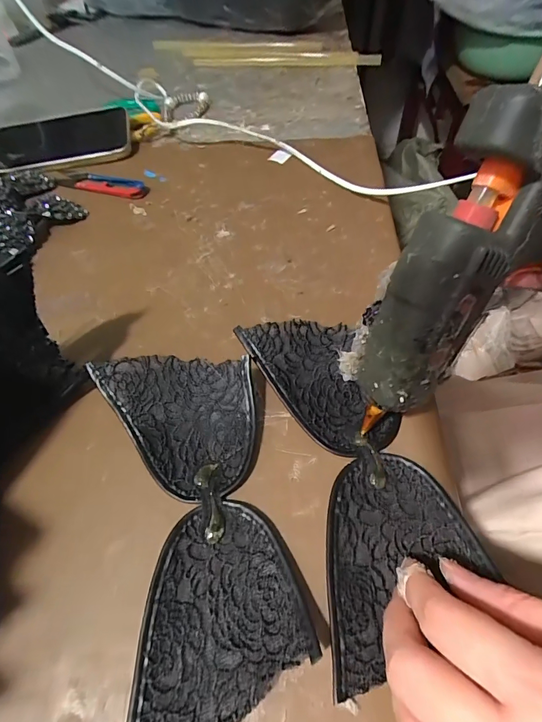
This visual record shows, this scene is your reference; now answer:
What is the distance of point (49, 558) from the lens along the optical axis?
0.727ft

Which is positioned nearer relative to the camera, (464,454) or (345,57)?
(464,454)

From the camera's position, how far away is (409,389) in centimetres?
21.1

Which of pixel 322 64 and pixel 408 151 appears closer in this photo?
pixel 322 64

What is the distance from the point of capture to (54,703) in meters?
0.19

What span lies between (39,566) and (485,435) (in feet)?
1.13

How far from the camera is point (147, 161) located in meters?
0.45

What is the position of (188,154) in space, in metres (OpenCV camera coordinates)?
(-0.095, -0.238, 0.453)

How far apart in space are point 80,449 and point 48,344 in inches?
2.80

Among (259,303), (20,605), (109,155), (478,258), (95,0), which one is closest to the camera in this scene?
(478,258)

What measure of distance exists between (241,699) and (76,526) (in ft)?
0.42

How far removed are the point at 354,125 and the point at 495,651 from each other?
492 mm

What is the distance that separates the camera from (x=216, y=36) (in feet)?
2.06

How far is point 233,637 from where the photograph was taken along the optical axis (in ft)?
0.63

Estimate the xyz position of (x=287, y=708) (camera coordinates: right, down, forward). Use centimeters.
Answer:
(0.7, 16.0, 18.0)

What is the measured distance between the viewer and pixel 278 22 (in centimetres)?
62.0

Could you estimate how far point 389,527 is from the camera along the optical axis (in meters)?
0.22

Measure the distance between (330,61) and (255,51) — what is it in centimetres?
11.5

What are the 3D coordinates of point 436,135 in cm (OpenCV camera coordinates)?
(48.6, -66.3, 115.3)

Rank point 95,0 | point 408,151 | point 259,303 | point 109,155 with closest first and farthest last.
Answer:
point 259,303
point 109,155
point 95,0
point 408,151

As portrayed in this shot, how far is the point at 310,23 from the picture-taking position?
0.60m

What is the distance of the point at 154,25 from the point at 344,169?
53.0cm

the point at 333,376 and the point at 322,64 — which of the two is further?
the point at 322,64
